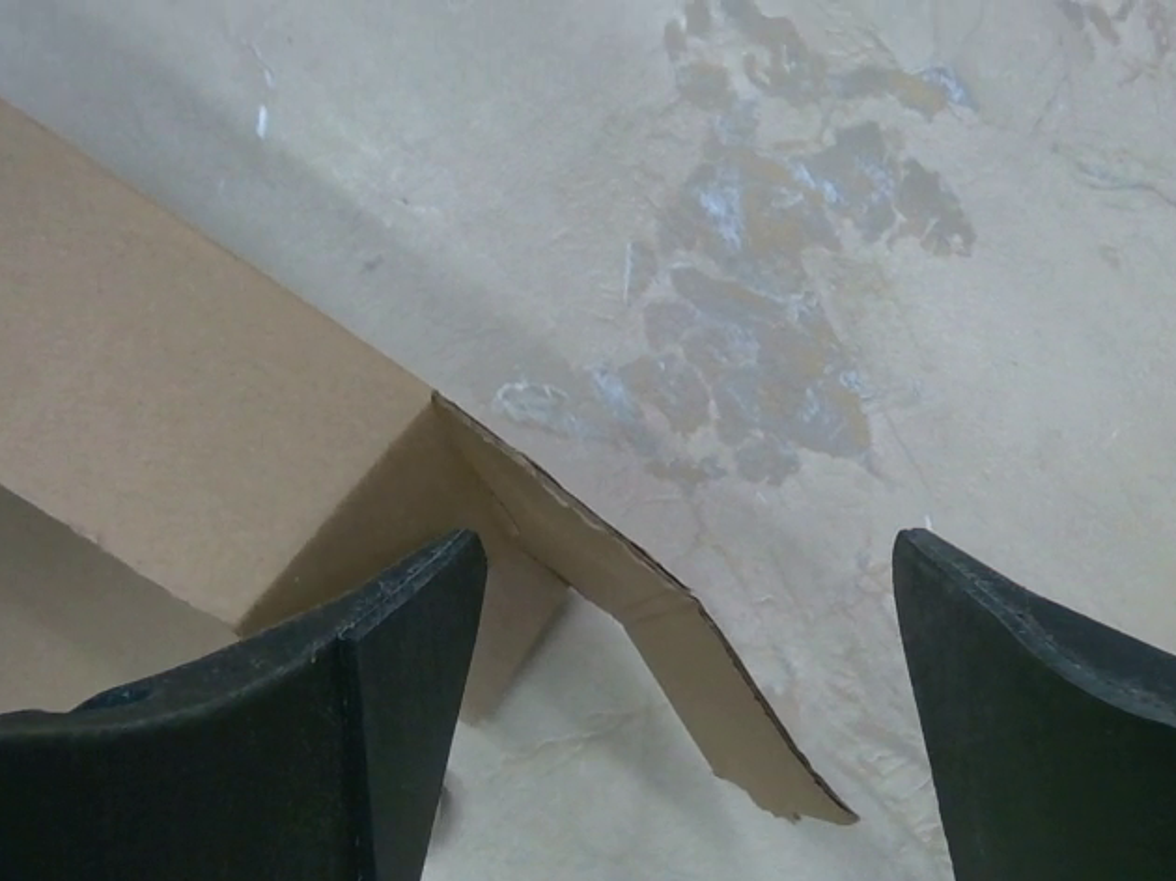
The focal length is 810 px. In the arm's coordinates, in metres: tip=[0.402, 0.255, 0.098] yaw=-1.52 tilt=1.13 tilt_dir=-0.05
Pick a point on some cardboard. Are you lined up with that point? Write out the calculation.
Cardboard: at (122, 381)
Where the gripper would land if it went straight down: (626, 580)
Offset right in the picture ≈ -0.091 m
Offset up in the picture ≈ 0.021 m
Picture right, in the arm's axes = (cos(yaw), sin(yaw)) = (cos(-1.52), sin(-1.52)) = (0.051, -0.999)
Picture up, in the arm's axes = (-sin(yaw), cos(yaw)) = (0.999, 0.051)
Move = offset right × picture right + offset up × picture up = -0.091 × (0.051, -0.999) + 0.021 × (0.999, 0.051) = (0.016, 0.092) m
Target = tip + move = (0.402, 0.255) + (0.016, 0.092) = (0.418, 0.347) m
Length of the move = √(0.016² + 0.092²) = 0.093 m
Lined up (within 0.02 m)? 0.093 ≥ 0.02, so no
